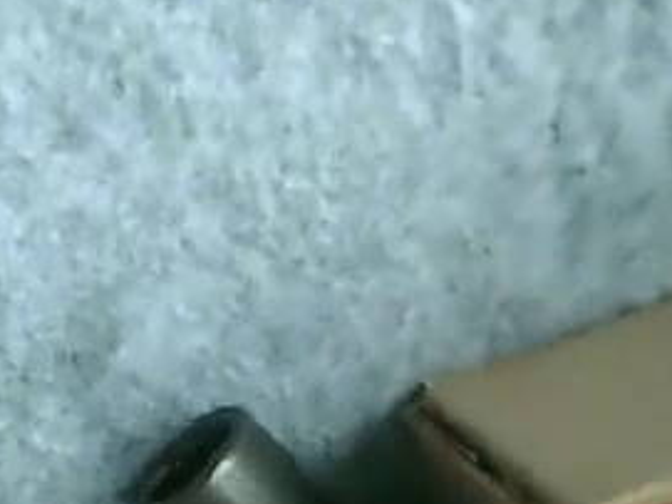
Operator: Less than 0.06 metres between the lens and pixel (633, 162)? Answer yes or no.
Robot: no
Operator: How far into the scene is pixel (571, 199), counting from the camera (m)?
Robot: roughly 0.134 metres
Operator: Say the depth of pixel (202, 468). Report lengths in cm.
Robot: roughly 12.0 centimetres
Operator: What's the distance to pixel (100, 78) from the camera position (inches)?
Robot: roughly 4.8 inches
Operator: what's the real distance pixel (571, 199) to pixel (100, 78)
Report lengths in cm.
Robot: roughly 5.5 centimetres
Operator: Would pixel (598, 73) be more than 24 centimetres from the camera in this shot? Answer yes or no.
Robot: no
